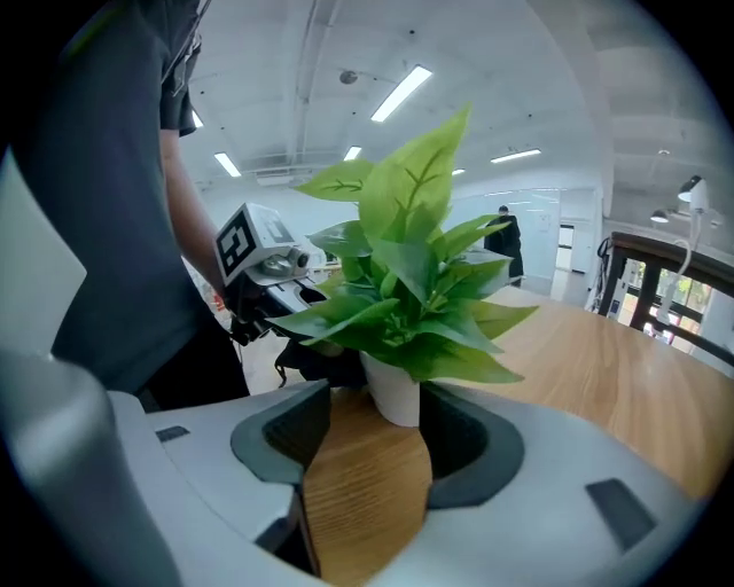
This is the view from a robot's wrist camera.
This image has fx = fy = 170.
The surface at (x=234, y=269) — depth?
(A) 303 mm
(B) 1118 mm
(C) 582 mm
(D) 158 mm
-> (D)
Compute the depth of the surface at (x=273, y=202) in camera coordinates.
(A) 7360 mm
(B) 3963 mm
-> (B)
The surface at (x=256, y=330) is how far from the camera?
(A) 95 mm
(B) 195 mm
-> (B)
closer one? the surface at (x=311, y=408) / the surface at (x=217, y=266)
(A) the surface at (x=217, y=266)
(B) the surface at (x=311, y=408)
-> (B)
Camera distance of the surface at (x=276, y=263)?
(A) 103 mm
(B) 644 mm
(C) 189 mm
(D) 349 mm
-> (C)
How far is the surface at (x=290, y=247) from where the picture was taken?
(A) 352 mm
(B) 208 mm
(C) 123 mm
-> (B)
